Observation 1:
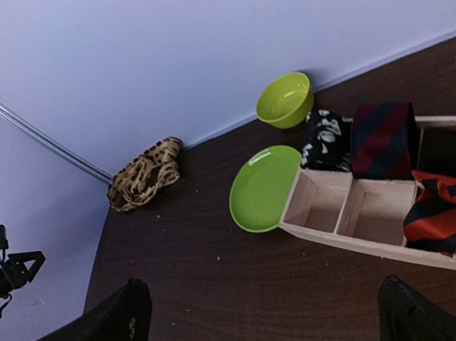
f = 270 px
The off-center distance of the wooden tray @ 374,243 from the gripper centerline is eleven centimetres to the right.
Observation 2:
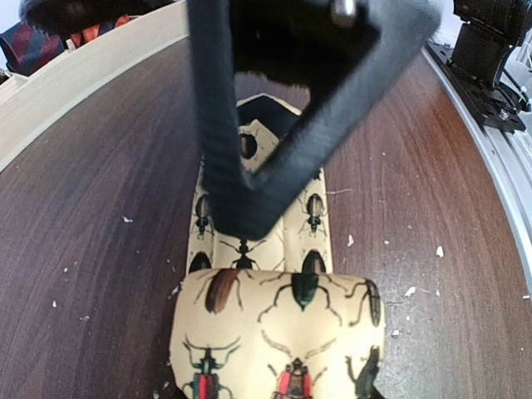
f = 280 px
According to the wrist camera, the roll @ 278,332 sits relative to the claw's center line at four centimetres up.
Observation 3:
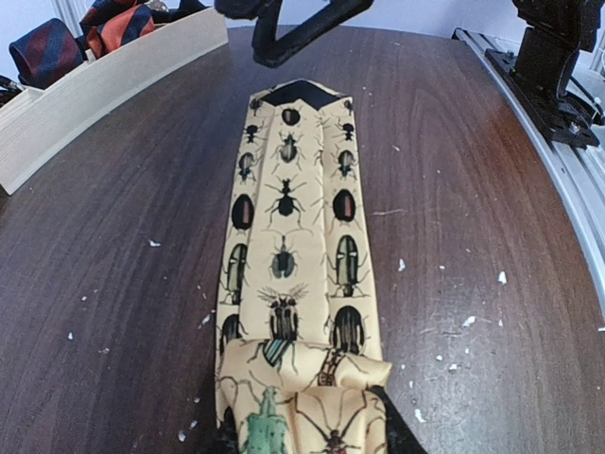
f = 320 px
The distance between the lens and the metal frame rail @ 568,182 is eighteen centimetres.
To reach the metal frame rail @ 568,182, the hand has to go right.
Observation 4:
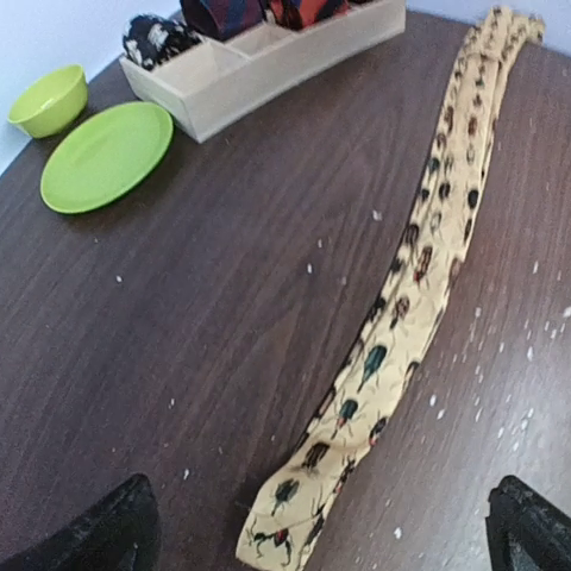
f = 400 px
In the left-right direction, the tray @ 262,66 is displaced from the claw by six centimetres to the left.
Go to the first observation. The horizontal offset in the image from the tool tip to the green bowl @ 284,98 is five centimetres to the right.
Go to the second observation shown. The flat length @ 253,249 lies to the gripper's left.
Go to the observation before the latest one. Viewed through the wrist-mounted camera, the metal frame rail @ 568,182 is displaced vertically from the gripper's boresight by five centimetres up.
